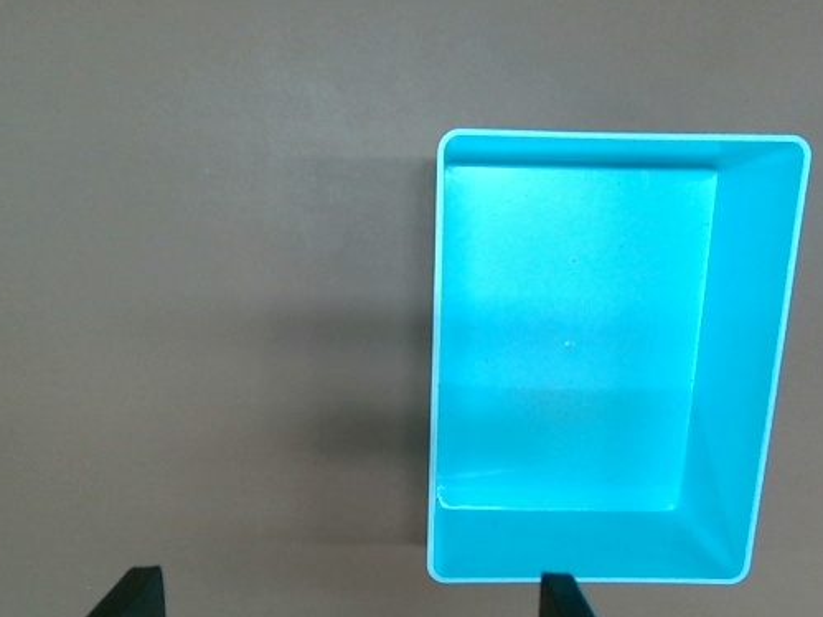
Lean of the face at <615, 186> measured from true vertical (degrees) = 90
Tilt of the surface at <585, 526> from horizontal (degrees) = 87
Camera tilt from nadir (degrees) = 8
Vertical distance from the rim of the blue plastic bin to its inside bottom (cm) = 9.9
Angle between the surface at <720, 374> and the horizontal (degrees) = 87
